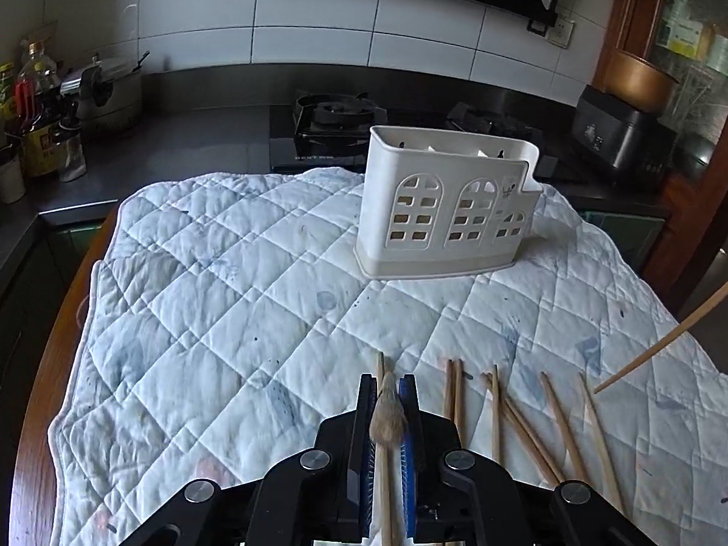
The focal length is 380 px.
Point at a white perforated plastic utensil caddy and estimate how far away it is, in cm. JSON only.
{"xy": [447, 200], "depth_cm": 33.9}
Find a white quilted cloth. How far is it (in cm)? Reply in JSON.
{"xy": [234, 327], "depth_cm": 30.8}
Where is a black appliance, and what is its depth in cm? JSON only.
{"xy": [626, 143], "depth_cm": 80.3}
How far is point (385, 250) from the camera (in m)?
0.366
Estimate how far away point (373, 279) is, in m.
0.386
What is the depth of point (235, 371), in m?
0.276
